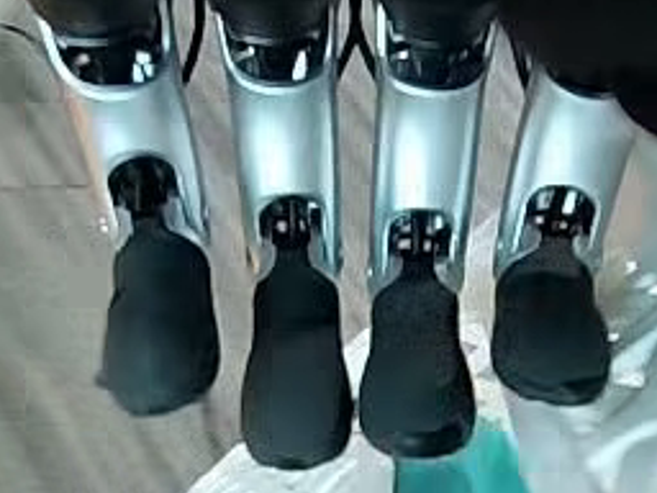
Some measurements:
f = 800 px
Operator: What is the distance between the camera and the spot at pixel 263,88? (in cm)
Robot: 11.1
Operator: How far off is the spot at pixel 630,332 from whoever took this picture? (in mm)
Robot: 106
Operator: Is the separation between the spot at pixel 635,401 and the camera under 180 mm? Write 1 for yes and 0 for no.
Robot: 1
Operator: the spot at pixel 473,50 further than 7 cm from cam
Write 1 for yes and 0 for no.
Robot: 1
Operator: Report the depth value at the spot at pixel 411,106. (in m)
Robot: 0.103
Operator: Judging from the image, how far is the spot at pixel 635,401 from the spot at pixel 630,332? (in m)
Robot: 0.010
